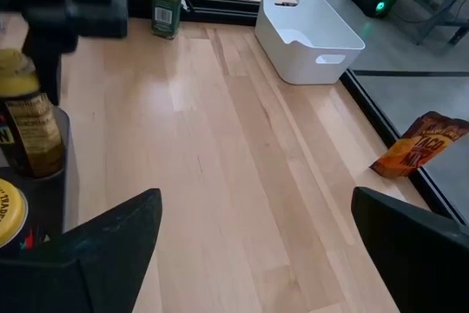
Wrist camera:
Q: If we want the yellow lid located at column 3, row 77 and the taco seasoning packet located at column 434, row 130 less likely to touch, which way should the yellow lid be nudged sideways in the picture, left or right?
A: Left
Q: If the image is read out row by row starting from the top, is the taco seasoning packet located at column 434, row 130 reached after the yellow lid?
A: Yes
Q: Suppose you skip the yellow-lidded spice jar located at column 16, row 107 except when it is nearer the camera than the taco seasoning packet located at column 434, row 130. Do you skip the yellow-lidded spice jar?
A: No
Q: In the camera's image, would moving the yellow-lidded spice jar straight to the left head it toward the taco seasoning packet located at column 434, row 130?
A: No
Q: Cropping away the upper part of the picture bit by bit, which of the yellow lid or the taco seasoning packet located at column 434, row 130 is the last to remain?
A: The taco seasoning packet
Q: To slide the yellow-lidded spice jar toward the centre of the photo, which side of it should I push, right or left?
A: Left
